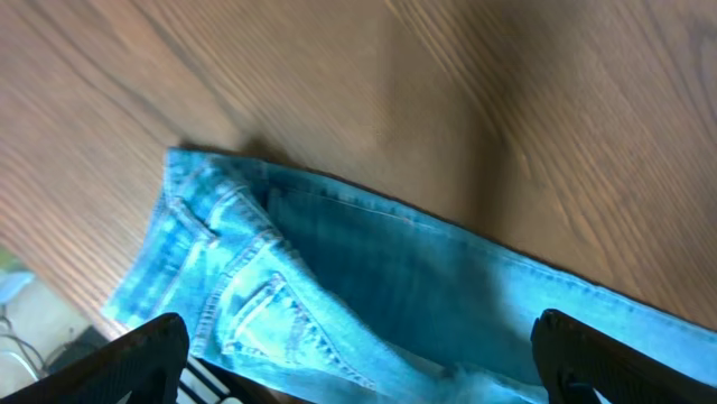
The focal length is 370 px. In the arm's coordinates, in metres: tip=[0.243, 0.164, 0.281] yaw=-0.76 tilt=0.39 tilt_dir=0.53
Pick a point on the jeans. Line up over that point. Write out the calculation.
Jeans: at (439, 304)
Spot straight below the gripper: (328, 213)
Offset right in the picture ≈ 0.125 m
Offset up in the picture ≈ -0.105 m
Picture right, in the arm's axes = (cos(yaw), sin(yaw)) = (cos(-0.76), sin(-0.76)) = (0.725, -0.689)
Picture up, in the arm's axes = (-sin(yaw), cos(yaw)) = (0.689, 0.725)
Move = offset right * picture right + offset up * picture up = 0.125 * (0.725, -0.689) + (-0.105) * (0.689, 0.725) = (0.018, -0.162) m
New position = tip + move = (0.243, 0.164) + (0.018, -0.162) = (0.261, 0.002) m
Length of the move = sqrt(0.018^2 + (-0.162)^2) = 0.163 m
Lined up before the move (within 0.02 m)? 0.163 >= 0.02, so no
